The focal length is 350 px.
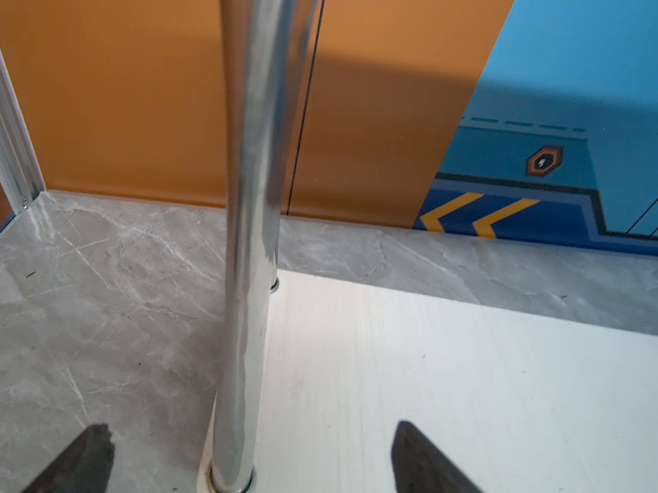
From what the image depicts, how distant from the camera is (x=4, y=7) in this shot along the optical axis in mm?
331

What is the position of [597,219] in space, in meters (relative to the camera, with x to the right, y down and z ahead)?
(0.395, -0.038, 0.637)

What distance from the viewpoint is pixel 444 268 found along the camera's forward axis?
51.9 centimetres

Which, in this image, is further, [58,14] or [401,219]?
[401,219]

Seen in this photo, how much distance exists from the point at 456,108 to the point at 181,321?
16.60 inches

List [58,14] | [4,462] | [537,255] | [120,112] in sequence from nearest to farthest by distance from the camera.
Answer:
1. [4,462]
2. [58,14]
3. [120,112]
4. [537,255]

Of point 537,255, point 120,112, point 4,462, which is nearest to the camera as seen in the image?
point 4,462

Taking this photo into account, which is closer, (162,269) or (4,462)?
(4,462)

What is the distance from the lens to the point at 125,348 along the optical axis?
0.313 m

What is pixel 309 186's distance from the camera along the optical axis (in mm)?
536

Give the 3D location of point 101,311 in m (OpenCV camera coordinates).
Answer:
(-0.246, 0.067, 0.334)

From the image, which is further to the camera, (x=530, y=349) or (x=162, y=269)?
(x=162, y=269)

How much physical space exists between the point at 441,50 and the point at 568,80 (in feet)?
0.526

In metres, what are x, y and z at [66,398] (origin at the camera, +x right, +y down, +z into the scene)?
(-0.233, 0.128, 0.266)

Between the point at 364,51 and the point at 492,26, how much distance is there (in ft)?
0.451

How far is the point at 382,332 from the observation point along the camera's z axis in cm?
32.9

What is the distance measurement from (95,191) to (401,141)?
470mm

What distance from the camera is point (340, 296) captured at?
1.155ft

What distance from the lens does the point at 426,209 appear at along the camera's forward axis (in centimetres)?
58.7

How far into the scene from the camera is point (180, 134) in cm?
45.6

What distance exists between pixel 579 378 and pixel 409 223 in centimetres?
30.5

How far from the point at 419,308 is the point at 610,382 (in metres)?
0.150

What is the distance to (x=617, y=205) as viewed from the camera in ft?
2.045
